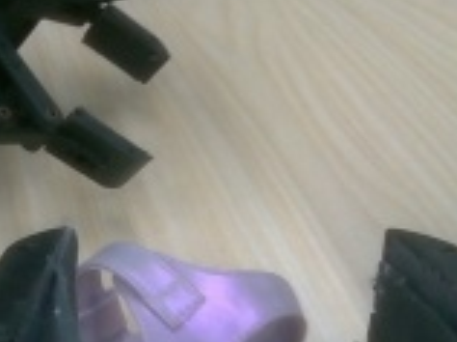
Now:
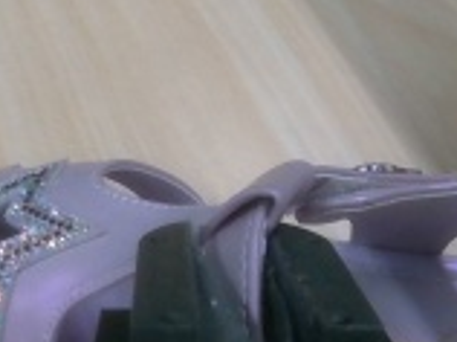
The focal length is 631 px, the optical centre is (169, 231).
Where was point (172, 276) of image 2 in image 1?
on the gripper
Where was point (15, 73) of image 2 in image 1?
out of view
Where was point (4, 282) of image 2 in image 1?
out of view
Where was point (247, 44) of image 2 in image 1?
out of view
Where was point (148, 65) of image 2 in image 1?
out of view
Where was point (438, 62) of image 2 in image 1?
out of view
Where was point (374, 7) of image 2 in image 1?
out of view
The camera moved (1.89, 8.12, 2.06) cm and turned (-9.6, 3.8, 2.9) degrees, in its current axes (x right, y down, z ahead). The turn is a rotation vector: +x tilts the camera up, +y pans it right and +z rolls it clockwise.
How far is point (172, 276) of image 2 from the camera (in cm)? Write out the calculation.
Match in image 1: it moves with the camera, so can't triangulate
Estimated depth ≈ 8.5 cm
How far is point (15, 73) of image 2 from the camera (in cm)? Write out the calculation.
Match in image 1: out of view, so can't triangulate
Estimated depth ≈ 21.4 cm
